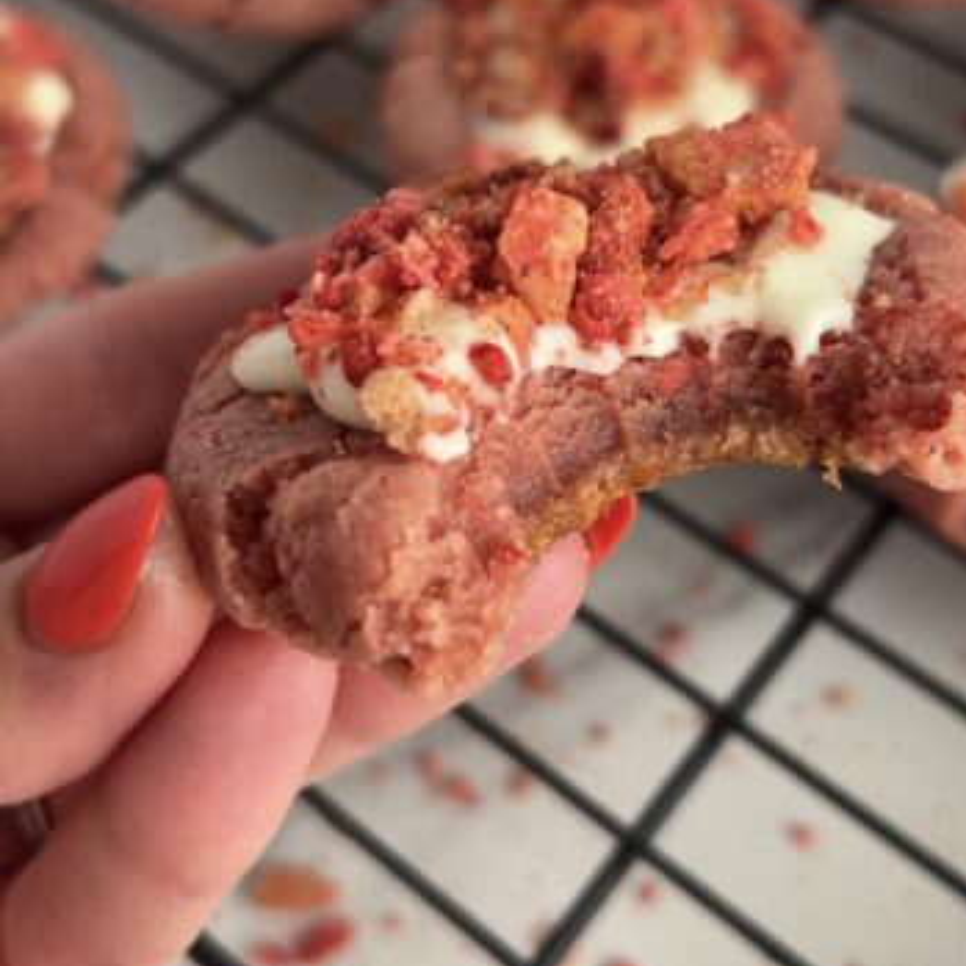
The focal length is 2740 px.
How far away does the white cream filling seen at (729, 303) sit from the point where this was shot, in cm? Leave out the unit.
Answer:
21.8
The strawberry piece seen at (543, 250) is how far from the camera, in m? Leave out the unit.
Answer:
0.212
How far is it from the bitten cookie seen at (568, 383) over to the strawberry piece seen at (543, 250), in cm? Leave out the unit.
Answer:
1.2
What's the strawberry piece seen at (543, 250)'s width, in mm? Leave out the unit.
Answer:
7
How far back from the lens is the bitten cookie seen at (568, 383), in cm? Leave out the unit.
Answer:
21.7
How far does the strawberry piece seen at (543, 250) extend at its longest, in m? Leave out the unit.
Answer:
0.011
